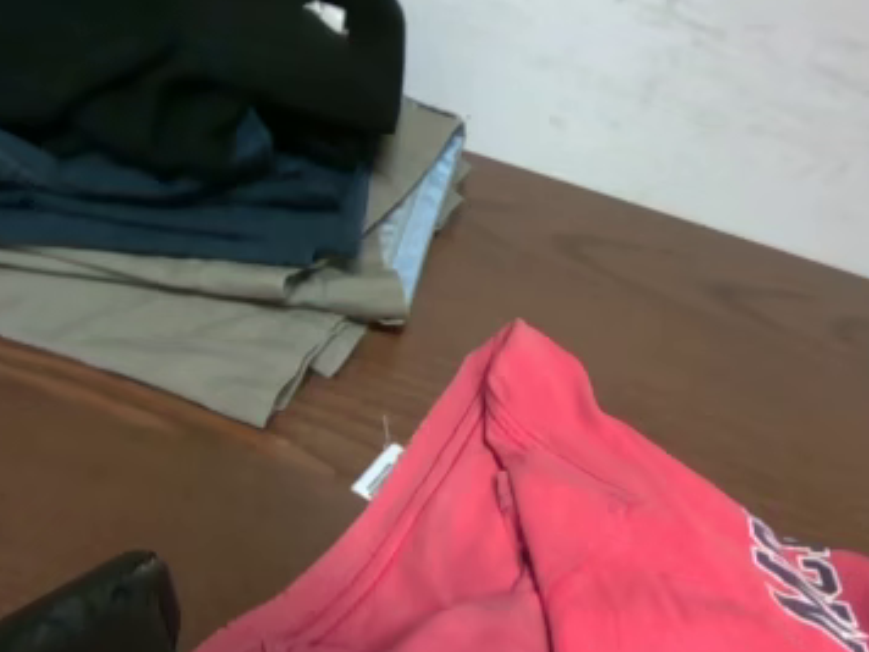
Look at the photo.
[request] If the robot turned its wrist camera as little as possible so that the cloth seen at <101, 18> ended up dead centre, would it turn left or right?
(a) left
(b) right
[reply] a
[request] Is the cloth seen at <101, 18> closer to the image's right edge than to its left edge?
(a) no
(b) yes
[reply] a
